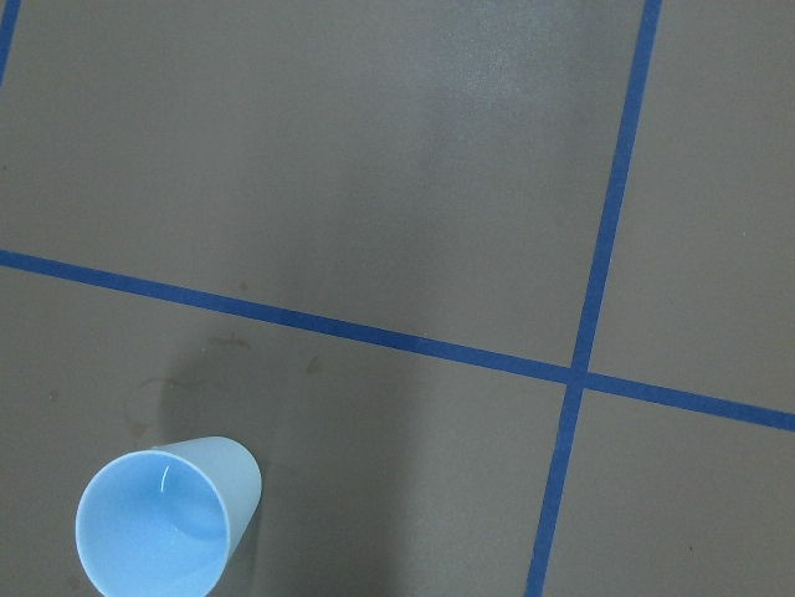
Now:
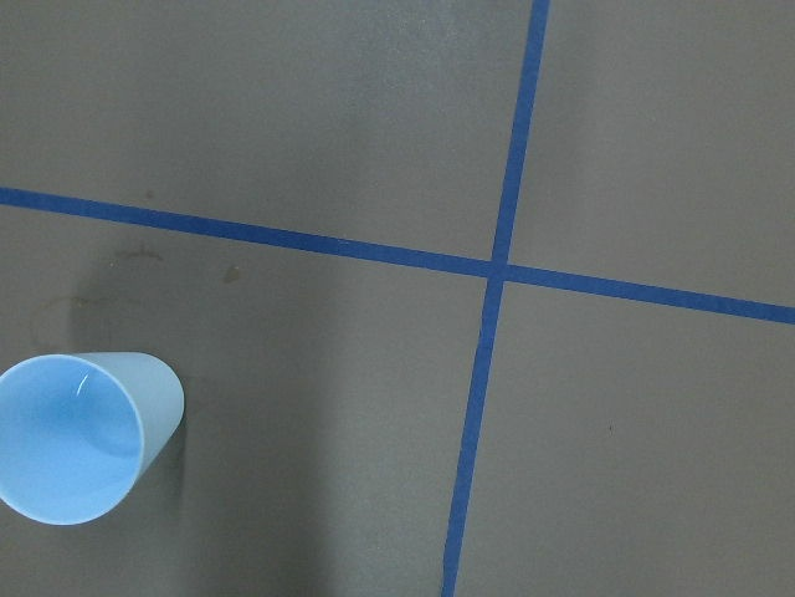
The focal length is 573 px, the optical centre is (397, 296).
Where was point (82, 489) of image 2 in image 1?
[165, 575]
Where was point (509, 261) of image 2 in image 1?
[590, 369]
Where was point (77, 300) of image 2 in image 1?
[169, 382]
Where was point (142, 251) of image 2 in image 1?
[232, 339]
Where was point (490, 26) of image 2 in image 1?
[578, 138]
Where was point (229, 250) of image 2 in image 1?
[314, 343]
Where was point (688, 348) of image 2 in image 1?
[777, 470]
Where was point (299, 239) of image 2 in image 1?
[382, 336]
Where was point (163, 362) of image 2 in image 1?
[244, 448]
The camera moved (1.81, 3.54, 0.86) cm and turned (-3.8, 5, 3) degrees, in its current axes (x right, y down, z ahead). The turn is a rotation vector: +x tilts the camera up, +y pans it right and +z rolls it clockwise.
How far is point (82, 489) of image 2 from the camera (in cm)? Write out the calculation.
In image 1: (165, 575)
Lens distortion: small
Corrected for the turn = (165, 575) rotated by (3.8, -5, -3) degrees = (127, 552)
Disparity in y = 552 − 489 = 63 px
Pixels from centre = 552 − 296 = 256 px
Depth = (focal length × move down − pixels from centre × move ahead) / disparity = (573 × 3.54 − 256 × 0.86) / 63 = (2028.42 − 220.16) / 63 = 1808.26 / 63 = 28.7 cm
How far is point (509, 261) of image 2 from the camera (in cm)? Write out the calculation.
In image 1: (590, 369)
Lens distortion: small
Corrected for the turn = (590, 369) rotated by (3.8, -5, -3) degrees = (537, 321)
Disparity in y = 321 − 261 = 60 px
Pixels from centre = 321 − 296 = 25 px
Depth = (focal length × move down − pixels from centre × move ahead) / disparity = (573 × 3.54 − 25 × 0.86) / 60 = (2028.42 − 21.5) / 60 = 2006.92 / 60 = 33.4 cm
